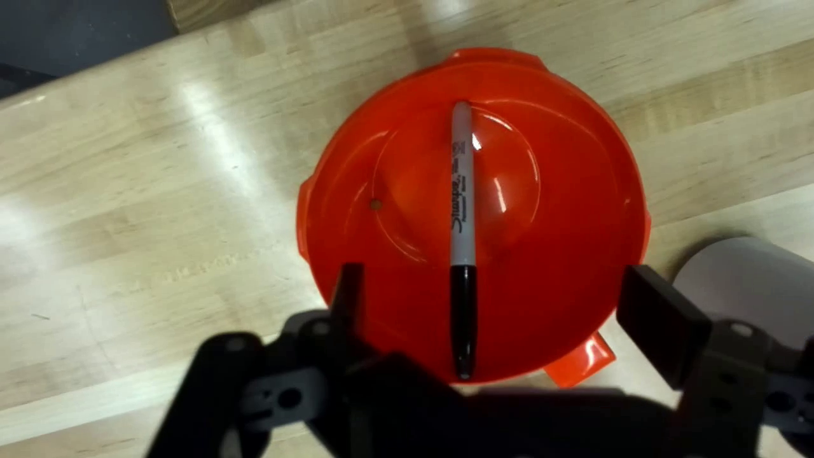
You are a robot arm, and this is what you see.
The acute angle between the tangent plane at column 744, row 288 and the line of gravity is 1°.
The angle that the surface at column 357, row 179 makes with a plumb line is 17°.
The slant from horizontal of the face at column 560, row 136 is 72°.
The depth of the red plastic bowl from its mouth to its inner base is 77 mm.
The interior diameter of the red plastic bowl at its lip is 130 mm.
